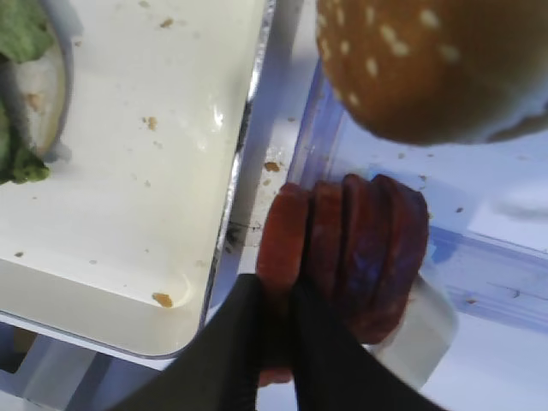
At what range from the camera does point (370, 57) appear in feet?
0.225

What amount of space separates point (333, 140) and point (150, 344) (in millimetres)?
129

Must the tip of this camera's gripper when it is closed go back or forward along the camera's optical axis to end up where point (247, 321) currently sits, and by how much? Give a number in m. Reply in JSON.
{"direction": "back", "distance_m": 0.028}

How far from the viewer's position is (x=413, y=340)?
0.131m

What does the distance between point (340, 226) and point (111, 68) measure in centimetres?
11.2

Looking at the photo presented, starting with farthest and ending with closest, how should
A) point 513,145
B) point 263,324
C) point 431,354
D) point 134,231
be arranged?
point 134,231 > point 513,145 > point 431,354 > point 263,324

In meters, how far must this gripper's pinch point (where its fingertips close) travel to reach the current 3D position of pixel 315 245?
0.021

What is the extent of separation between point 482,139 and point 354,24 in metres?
0.029

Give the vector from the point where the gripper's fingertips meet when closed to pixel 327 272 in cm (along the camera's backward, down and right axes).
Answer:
(-0.2, -1.0, 1.5)

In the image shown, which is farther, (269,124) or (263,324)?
(269,124)

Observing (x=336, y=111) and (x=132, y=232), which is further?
(x=132, y=232)

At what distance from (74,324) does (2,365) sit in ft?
1.169

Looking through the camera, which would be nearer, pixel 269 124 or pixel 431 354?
pixel 431 354

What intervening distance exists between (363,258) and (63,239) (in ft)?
0.510

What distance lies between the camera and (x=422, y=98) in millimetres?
65

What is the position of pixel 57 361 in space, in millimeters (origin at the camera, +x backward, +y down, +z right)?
(-490, 196, -254)

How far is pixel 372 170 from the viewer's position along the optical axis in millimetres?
171

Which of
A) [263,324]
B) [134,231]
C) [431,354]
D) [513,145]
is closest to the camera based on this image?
[263,324]

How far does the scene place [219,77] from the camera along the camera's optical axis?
6.40 inches

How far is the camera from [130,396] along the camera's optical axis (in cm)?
6.6

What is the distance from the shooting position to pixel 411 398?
0.065 meters

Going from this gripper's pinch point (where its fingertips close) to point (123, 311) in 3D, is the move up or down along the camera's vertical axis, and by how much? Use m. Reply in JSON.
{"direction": "down", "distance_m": 0.026}

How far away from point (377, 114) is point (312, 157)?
0.314 feet

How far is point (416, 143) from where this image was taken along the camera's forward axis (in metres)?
0.078

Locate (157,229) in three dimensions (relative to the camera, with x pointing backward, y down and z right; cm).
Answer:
(-19.6, 1.7, -5.5)

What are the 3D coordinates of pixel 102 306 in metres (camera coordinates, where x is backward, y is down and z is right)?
(-0.211, 0.057, -0.087)

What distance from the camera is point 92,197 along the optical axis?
195 mm
